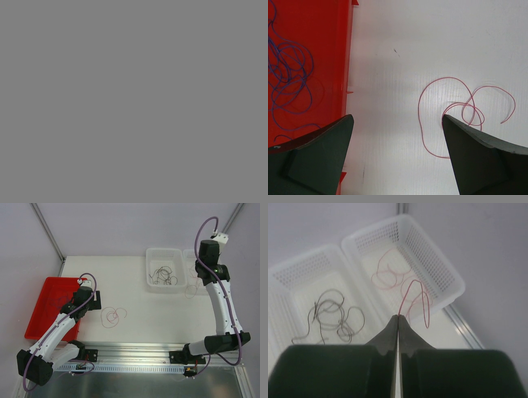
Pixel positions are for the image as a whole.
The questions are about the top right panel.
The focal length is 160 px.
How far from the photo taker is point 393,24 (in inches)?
10.76

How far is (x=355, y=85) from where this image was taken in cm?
28.2

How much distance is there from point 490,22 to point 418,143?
0.809 ft

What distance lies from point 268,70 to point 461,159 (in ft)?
1.09

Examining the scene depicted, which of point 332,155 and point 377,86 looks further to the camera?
point 377,86

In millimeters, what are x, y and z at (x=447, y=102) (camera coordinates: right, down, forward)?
(86, 5, 282)

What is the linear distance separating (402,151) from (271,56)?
28.5 cm

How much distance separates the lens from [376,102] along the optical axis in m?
0.28

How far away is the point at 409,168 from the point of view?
29.3 cm

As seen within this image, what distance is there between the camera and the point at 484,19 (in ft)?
0.89

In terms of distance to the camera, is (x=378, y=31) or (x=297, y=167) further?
(x=378, y=31)

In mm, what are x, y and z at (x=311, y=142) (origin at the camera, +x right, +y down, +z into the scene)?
(-46, 22, 83)

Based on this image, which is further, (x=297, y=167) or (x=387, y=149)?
(x=387, y=149)

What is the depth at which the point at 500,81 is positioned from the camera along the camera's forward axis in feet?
0.91

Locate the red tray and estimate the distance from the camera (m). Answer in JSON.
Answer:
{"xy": [329, 41], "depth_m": 0.272}

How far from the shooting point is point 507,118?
0.28 metres

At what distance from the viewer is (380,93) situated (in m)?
0.28

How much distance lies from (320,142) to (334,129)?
0.02 metres
